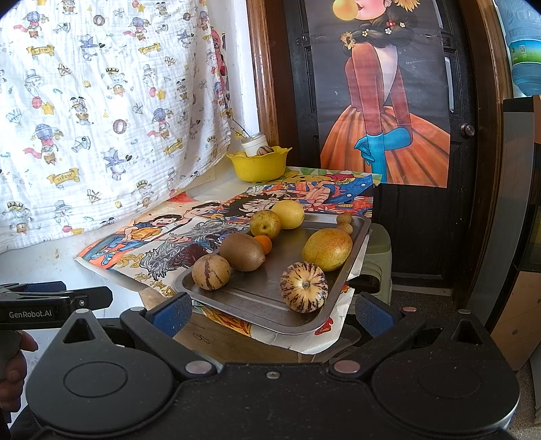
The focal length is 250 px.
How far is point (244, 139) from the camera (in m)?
0.803
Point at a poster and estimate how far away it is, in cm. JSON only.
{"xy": [385, 102], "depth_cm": 88.2}
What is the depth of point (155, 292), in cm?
29.8
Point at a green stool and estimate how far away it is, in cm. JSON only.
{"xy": [379, 257], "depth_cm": 90.7}
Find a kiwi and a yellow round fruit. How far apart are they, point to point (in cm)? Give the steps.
Kiwi: at (242, 251), depth ≈ 33.3 cm
Yellow round fruit: at (288, 214), depth ≈ 44.1 cm
Offset across the image ≈ 8.8 cm
Depth offset = 44.1 - 33.3 = 10.8 cm
Total distance = √(offset across the image² + depth offset²) = √(8.8² + 10.8²) = 13.9 cm
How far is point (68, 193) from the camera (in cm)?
37.1
